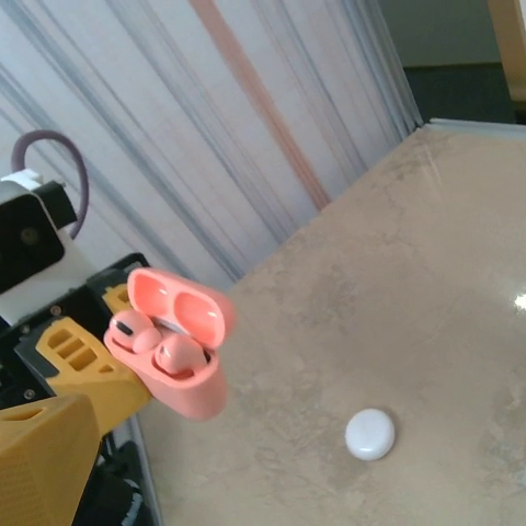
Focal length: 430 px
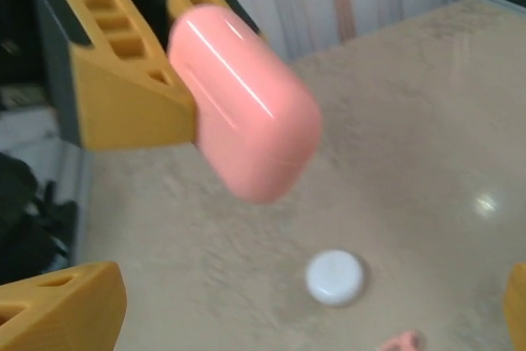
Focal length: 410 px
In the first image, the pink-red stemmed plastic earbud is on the left.
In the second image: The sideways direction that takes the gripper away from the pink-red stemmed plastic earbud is left.
